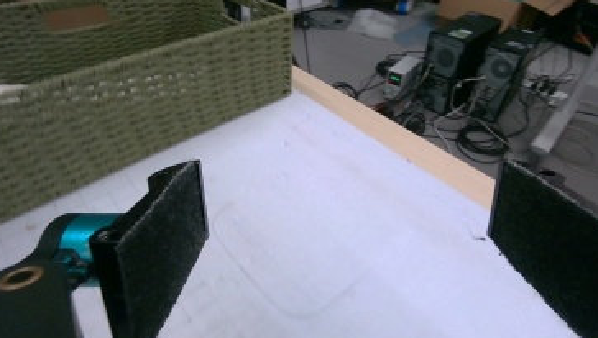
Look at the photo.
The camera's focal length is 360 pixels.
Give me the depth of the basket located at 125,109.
14.5 inches.
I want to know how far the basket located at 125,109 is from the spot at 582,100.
86.2 inches.
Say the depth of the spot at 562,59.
83.6 inches.
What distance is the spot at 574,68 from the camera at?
80.4 inches.
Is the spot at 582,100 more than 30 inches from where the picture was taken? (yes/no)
Yes.
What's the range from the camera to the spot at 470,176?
16.4 inches.
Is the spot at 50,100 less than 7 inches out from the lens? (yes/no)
No.
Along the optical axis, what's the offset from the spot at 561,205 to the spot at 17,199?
10.7 inches.
